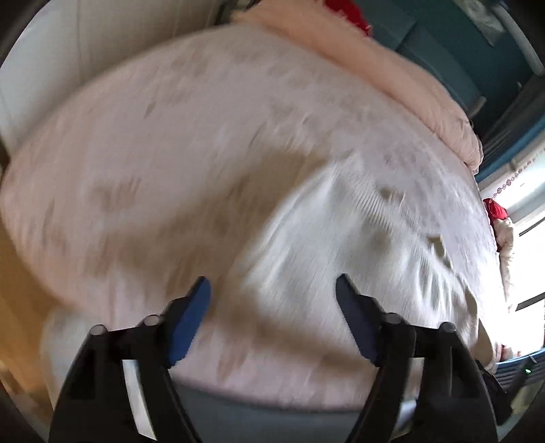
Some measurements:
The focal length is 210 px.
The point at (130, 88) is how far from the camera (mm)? 239 millimeters
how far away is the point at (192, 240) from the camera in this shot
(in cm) 19.0 centimeters
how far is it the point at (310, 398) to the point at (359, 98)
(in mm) 750 millimeters
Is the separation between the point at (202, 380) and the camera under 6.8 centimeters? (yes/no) no
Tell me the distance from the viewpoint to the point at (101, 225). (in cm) 16.0 centimeters
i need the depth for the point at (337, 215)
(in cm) 27.7 centimeters
